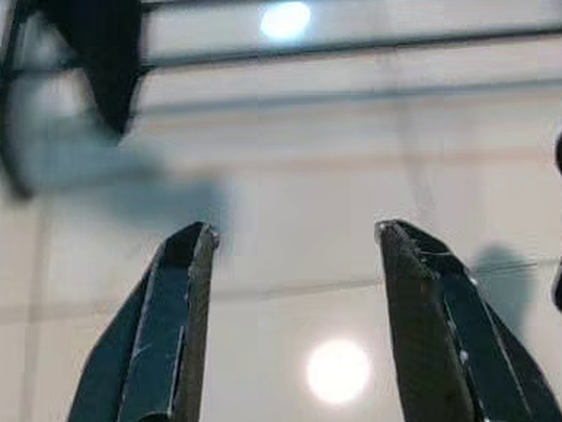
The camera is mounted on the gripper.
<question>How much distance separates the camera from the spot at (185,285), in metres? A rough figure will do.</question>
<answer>0.09 metres</answer>
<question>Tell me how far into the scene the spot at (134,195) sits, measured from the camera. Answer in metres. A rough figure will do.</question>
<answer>0.88 metres</answer>
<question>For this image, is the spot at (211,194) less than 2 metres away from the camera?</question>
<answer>yes</answer>
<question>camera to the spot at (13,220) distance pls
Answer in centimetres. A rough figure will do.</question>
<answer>87 centimetres</answer>
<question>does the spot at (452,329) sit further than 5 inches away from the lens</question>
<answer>no</answer>
